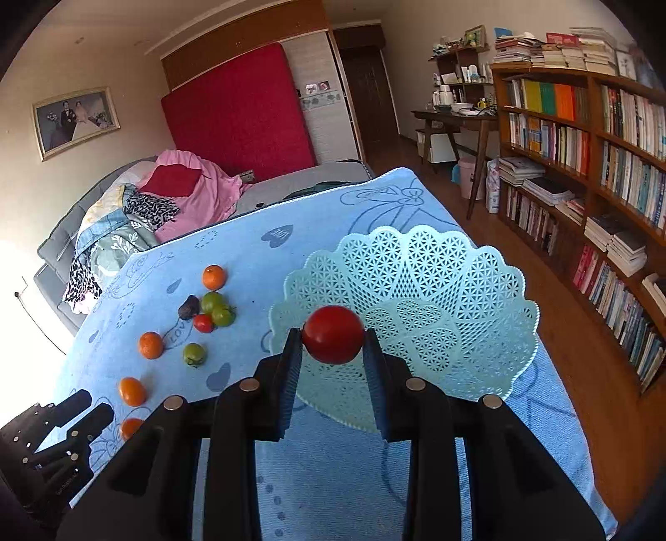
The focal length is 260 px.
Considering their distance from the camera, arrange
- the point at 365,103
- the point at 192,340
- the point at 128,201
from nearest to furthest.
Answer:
the point at 192,340, the point at 128,201, the point at 365,103

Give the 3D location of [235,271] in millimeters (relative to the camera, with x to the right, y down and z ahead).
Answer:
(-154, -2, 400)

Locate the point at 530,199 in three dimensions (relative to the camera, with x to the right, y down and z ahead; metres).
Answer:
(1.229, -0.452, 1.160)

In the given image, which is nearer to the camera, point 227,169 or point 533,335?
point 533,335

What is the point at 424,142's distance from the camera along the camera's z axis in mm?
2543

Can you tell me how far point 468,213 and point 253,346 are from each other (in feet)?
6.096

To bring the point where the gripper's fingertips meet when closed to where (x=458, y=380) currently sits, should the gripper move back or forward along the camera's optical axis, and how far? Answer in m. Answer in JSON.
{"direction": "forward", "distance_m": 0.042}

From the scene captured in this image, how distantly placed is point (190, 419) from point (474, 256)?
0.264 metres

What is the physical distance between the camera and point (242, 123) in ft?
8.629

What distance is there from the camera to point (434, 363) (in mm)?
197

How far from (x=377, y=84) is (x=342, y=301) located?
5722 millimetres

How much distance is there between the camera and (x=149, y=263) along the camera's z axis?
0.522 metres

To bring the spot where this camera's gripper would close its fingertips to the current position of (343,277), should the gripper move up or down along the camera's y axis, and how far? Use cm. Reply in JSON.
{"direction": "up", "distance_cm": 3.2}

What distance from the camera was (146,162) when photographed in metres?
1.856

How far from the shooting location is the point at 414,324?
0.765 feet

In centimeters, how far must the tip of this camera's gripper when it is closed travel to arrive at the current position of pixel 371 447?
10.2

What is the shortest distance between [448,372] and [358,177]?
1731 millimetres

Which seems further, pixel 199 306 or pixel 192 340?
pixel 199 306

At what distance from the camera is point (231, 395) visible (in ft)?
0.228

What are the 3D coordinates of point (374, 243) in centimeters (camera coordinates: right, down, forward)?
(4.9, -3.3, 28.0)

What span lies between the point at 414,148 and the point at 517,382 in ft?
13.877

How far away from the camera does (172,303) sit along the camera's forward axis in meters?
0.376

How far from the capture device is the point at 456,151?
2.368 m

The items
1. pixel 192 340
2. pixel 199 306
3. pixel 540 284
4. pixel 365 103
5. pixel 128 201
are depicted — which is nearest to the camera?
pixel 192 340

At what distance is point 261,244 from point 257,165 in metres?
2.898

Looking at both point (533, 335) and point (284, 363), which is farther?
point (533, 335)

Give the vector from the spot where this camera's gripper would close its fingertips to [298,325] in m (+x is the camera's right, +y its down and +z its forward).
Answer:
(-0.028, 0.008, 0.087)
